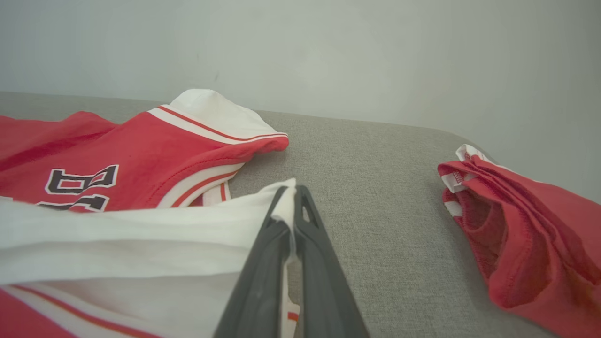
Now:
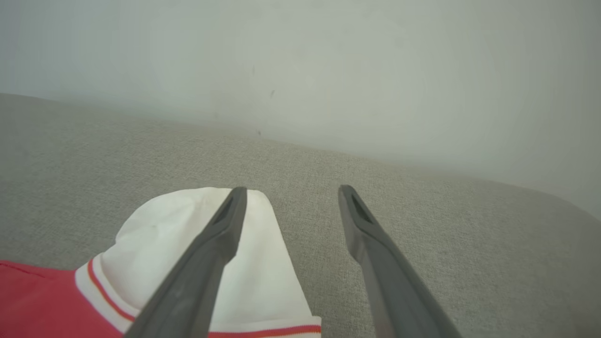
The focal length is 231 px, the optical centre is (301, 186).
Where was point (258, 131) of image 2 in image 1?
hidden
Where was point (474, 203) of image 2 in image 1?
[358, 124]
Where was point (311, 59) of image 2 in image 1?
[232, 44]
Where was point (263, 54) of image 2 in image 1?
[191, 43]
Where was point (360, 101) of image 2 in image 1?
[277, 76]
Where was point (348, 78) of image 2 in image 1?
[264, 58]
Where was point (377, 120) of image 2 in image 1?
[293, 91]
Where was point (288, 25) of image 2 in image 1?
[208, 17]
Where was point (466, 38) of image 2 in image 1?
[341, 20]
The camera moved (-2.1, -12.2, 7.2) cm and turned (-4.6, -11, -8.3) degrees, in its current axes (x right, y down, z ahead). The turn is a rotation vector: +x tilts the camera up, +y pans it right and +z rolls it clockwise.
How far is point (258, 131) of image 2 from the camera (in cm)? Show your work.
Same point in image 1: hidden, so can't triangulate
Depth by eye ≈ 46.6 cm
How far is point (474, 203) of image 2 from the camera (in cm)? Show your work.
Same point in image 1: (358, 124)
Lens distortion: small
Corrected for the turn = (358, 124) rotated by (4.6, 11, 8.3) degrees = (421, 111)
Disparity in y = 111 - 203 = -92 px
Pixels from centre = 111 - 186 = -75 px
Depth = (focal length × move down - pixels from centre × move ahead) / disparity = (231 × (-12.2) - (-75) × 7.2) / (-92) = (-2818.2 - (-540)) / (-92) = -2278.2 / (-92) = 24.8 cm
